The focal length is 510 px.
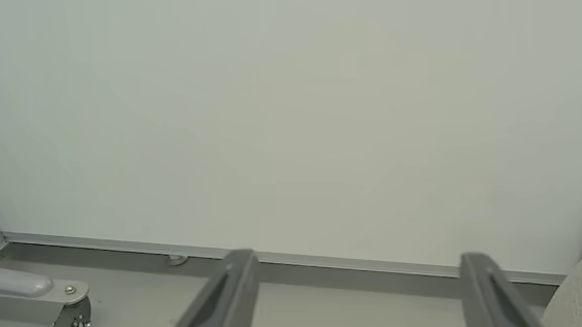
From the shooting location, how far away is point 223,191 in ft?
2.584

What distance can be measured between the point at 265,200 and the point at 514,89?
37.9 cm

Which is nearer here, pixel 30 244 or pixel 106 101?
pixel 106 101

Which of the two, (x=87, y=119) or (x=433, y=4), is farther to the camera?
(x=87, y=119)

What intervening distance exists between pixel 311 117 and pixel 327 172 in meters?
0.083

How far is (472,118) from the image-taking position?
64.7 centimetres

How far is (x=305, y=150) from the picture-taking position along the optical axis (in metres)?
0.724

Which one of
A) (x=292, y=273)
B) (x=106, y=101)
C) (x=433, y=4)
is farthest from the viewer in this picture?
(x=292, y=273)

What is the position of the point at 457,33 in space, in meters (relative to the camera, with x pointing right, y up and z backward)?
(0.198, 0.152, -0.614)

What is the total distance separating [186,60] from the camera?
28.16 inches

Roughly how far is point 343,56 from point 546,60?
9.60 inches

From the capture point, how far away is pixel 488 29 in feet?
1.981

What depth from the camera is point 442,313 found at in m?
0.774

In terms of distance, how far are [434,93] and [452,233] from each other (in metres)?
0.209

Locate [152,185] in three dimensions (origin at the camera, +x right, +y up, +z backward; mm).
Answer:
(-214, -35, -815)

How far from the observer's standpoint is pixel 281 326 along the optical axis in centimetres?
78.3

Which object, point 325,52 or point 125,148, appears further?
point 125,148

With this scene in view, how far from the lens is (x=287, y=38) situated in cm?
67.0

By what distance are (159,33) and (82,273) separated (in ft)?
1.641

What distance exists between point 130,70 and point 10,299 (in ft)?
1.492

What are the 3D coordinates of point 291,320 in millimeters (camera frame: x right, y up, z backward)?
(0, -253, -794)

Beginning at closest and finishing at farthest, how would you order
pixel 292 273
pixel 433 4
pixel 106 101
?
1. pixel 433 4
2. pixel 106 101
3. pixel 292 273

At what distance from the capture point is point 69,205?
34.33 inches
